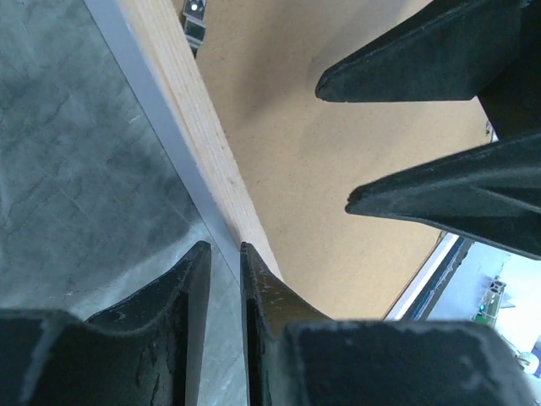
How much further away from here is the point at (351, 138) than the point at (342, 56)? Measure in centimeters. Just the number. 3.1
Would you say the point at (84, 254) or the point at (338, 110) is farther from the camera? point at (338, 110)
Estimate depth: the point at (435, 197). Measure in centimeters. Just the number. 11.9
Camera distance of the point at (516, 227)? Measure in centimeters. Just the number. 13.7
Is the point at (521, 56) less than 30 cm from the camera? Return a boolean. True
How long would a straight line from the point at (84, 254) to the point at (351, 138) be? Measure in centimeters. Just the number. 15.1
